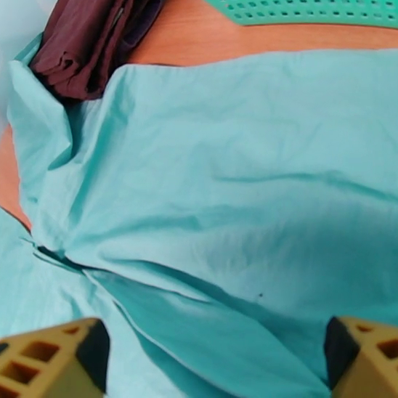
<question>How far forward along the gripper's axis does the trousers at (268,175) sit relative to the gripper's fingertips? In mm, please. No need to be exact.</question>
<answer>106 mm.</answer>
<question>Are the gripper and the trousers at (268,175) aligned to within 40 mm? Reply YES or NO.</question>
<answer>YES.</answer>
